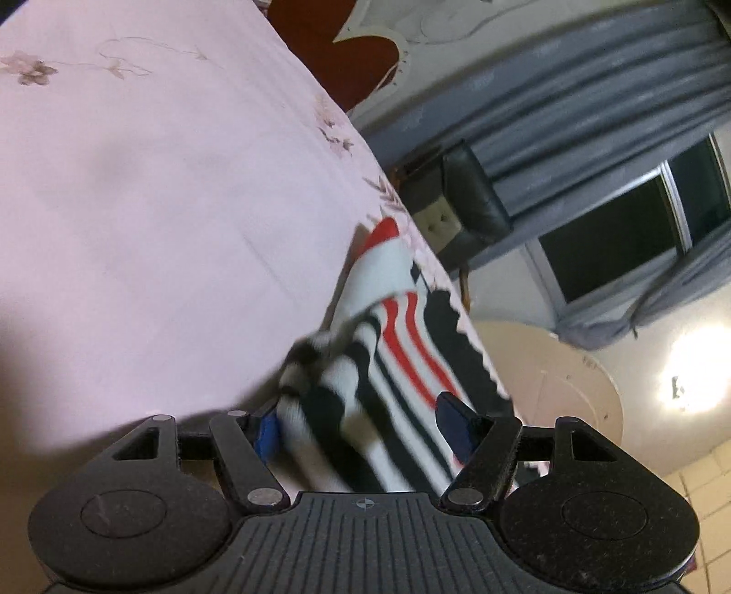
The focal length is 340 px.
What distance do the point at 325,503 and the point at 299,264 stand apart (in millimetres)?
169

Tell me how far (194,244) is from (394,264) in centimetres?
15.2

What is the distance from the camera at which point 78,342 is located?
0.098 meters

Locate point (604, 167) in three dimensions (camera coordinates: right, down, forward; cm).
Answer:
(107.3, -69.4, 116.3)

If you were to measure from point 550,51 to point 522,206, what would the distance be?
0.756 m

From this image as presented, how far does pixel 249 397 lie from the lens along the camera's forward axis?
154 millimetres

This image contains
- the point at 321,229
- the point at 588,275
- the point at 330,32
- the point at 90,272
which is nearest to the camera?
the point at 90,272

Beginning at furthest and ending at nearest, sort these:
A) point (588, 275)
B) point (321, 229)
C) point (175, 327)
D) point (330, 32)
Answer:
point (588, 275) > point (330, 32) > point (321, 229) > point (175, 327)

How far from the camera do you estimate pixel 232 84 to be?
8.59 inches

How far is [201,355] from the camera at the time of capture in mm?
143

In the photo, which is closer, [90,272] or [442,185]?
[90,272]

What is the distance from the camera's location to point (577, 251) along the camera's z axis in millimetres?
1521

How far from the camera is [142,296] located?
0.129 meters

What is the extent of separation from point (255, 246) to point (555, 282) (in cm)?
180.5

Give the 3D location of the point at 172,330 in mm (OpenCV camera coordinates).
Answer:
(-85, 4, 135)

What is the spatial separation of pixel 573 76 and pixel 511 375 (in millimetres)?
1574

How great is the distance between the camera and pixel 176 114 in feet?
0.530

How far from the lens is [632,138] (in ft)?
3.386

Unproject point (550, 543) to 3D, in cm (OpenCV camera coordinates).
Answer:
(3.4, 4.1, 4.7)

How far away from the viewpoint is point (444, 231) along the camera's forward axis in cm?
131.7

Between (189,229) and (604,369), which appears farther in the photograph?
(604,369)

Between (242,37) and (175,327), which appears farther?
(242,37)

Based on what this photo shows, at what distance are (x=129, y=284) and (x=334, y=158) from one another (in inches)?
9.74
